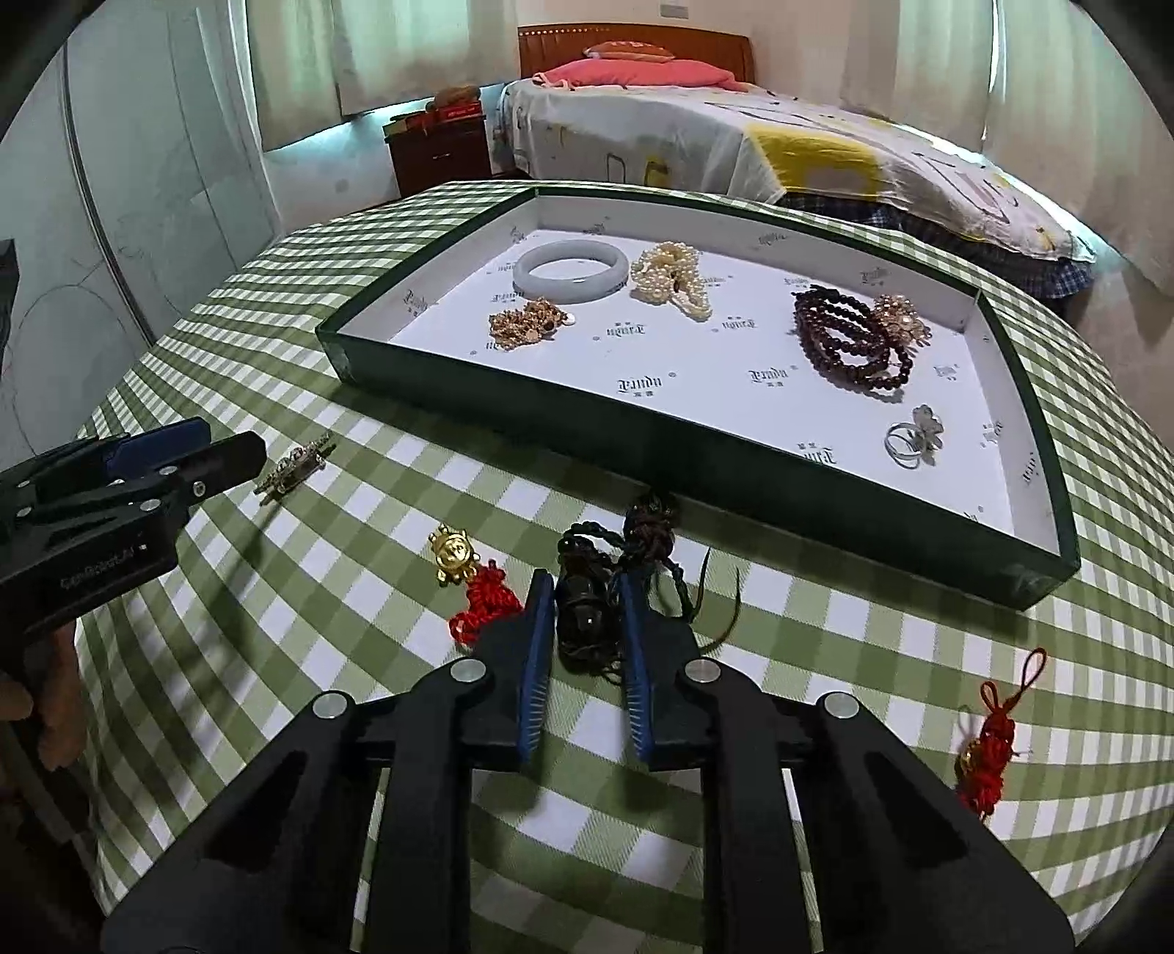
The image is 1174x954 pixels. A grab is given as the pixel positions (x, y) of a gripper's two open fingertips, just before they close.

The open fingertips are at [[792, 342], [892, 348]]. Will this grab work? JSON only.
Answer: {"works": true}

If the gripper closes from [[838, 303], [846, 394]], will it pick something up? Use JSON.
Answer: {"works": true}

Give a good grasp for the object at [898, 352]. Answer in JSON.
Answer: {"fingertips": [[777, 349], [925, 372]]}

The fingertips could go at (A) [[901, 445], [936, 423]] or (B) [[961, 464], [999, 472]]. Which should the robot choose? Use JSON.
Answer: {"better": "A", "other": "misses"}

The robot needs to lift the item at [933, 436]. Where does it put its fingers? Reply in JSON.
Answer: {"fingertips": [[881, 402], [959, 470]]}

